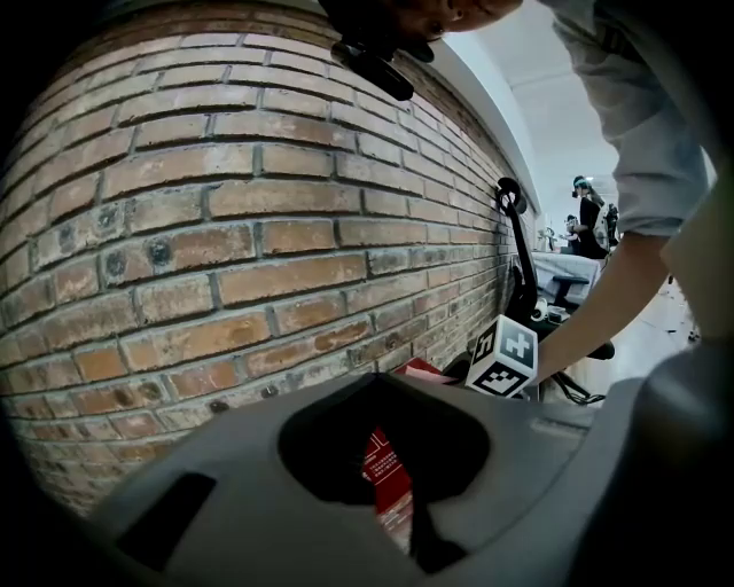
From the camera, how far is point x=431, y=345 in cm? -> 49.8 cm
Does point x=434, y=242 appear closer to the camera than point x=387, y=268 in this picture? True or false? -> false
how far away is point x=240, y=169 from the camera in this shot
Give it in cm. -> 17.0 cm
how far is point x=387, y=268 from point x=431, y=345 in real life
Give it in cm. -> 30.1 cm
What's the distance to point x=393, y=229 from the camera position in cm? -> 34.2 cm
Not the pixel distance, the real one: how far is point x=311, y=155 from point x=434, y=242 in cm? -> 34.4 cm
